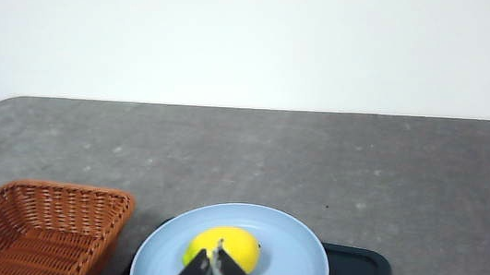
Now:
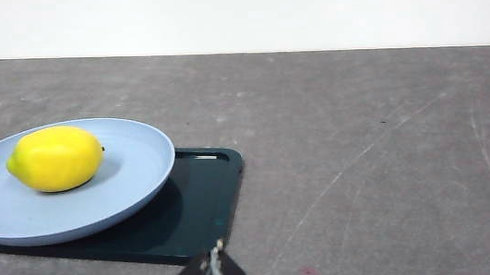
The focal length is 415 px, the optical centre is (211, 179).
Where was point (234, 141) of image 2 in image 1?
[378, 238]
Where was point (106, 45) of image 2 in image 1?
[239, 98]
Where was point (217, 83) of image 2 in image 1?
[352, 155]
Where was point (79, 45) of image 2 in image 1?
[214, 96]
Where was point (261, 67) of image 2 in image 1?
[398, 137]
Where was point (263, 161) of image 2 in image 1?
[411, 269]
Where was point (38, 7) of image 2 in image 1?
[182, 62]
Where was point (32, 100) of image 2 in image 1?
[178, 158]
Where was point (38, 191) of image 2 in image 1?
out of view
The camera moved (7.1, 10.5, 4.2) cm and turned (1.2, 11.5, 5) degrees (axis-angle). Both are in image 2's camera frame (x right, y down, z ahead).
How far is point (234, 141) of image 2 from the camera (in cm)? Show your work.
Same point in image 1: (378, 238)
Lens distortion: small
Corrected for the turn = (378, 238) rotated by (-1.2, -11.5, -5) degrees = (292, 233)
Parallax in y = 233 - 141 = 92 px
Pixels from centre = 233 - 179 = 54 px
Depth = (focal length * move down - pixels from centre * move ahead) / parallax = (415 * 10.5 - 54 * 4.2) / 92 = (4357.5 - 226.8) / 92 = 4130.7 / 92 = 44.9 cm
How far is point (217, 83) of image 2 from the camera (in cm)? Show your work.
Same point in image 1: (352, 155)
Lens distortion: small
Corrected for the turn = (352, 155) rotated by (-1.2, -11.5, -5) degrees = (262, 157)
Parallax in y = 157 - 83 = 74 px
Pixels from centre = 157 - 179 = -22 px
Depth = (focal length * move down - pixels from centre * move ahead) / parallax = (415 * 10.5 - (-22) * 4.2) / 74 = (4357.5 - (-92.4)) / 74 = 4449.9 / 74 = 60.1 cm
